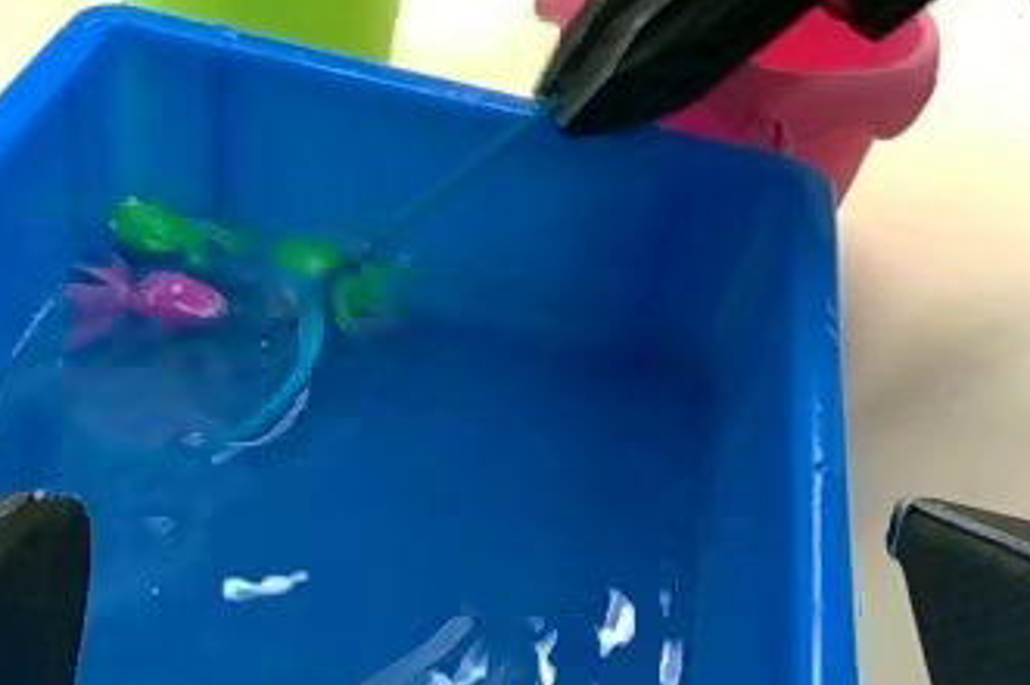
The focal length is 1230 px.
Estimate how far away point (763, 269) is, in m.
0.287
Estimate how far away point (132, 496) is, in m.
0.270
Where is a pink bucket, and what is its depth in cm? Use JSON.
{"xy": [829, 91], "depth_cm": 30.6}
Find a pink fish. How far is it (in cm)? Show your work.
Pixel: (104, 294)
Edge pixels: (70, 308), (208, 283)
Span in the image = sqrt((208 - 70)^2 + (308 - 283)^2) = 140 px
Actual span ≈ 3.5 cm
Depth = focal length * actual span / span in the image = 1230 * 3.5 / 140 = 30.8 cm
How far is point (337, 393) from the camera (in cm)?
30.4
